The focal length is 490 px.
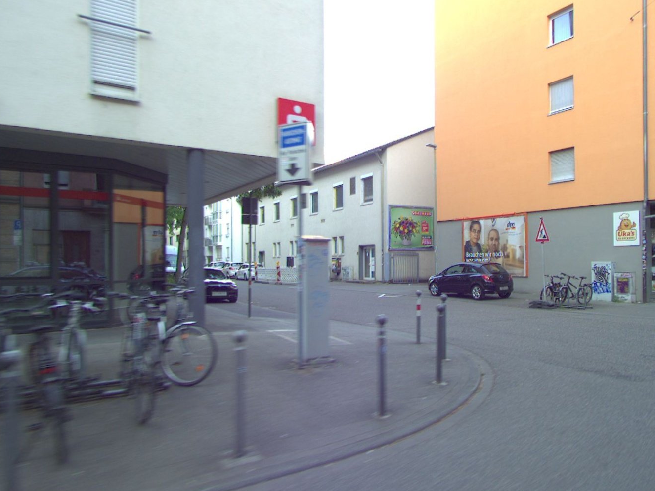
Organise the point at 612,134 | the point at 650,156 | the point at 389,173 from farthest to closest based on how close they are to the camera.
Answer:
the point at 389,173
the point at 612,134
the point at 650,156

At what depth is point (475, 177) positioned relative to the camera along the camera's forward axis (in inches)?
930

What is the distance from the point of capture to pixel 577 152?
19.0 metres

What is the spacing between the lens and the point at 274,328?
32.1ft

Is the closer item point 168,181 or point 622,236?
point 168,181

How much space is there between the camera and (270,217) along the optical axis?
162 ft

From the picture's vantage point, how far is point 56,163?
918 centimetres

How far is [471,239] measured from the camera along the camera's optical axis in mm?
23858

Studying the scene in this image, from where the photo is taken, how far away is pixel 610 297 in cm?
1758

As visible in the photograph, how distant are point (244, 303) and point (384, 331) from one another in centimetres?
1001

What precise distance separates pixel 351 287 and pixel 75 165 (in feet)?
65.4

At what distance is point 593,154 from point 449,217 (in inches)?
311

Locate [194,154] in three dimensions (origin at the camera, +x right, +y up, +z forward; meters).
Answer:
(-2.34, 1.54, 8.76)

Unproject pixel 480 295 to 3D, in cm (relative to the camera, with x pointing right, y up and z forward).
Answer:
(598, -186, 1885)

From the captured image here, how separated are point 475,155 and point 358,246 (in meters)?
12.9

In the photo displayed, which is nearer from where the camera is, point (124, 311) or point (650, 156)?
point (124, 311)

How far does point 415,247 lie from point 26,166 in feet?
85.3

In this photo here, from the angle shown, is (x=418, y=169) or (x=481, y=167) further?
(x=418, y=169)

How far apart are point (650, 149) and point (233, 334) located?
51.7 ft

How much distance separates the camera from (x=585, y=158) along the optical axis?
18797 millimetres

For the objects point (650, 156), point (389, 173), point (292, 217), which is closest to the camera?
point (650, 156)

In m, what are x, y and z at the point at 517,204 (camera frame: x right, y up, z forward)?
(8.40, 1.73, 21.44)

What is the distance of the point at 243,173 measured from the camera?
453 inches
